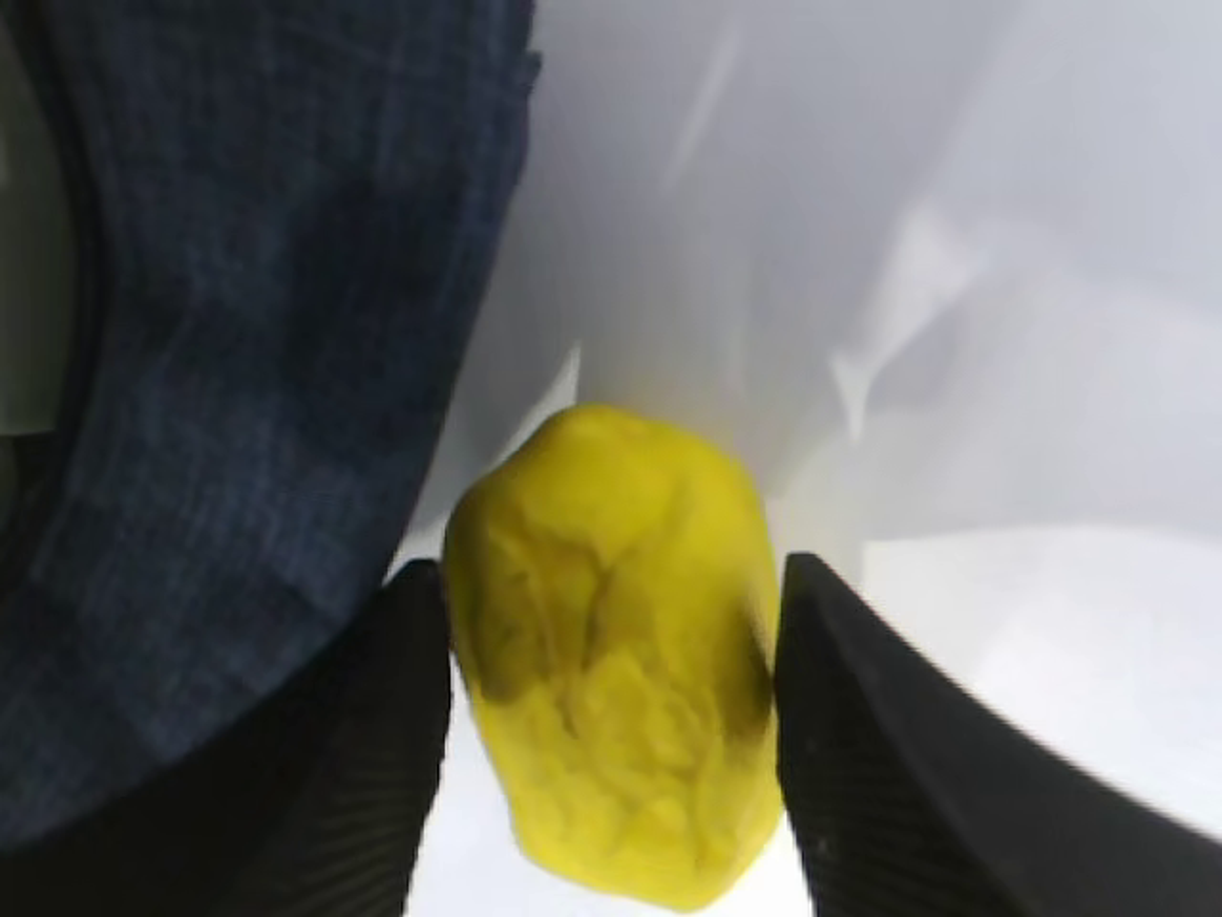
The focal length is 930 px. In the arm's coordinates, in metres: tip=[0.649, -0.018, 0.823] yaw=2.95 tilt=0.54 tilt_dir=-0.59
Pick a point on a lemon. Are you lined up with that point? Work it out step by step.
Lemon: at (611, 652)
Going straight down, the gripper lands at: (606, 621)
Error right in the picture: about 0.002 m
Error up in the picture: about -0.002 m
Picture right, in the arm's axes = (cos(yaw), sin(yaw)) = (cos(2.95), sin(2.95)) = (-0.982, 0.190)
Picture up, in the arm's axes = (-sin(yaw), cos(yaw)) = (-0.190, -0.982)
Move = error right * picture right + error up * picture up = 0.002 * (-0.982, 0.190) + (-0.002) * (-0.190, -0.982) = (-0.002, 0.002) m
Target = tip + move = (0.649, -0.018) + (-0.002, 0.002) = (0.647, -0.016) m
Distance to move = sqrt((-0.002)^2 + 0.002^2) = 0.003 m
Lined up (within 0.02 m)? 0.003 < 0.02, so yes
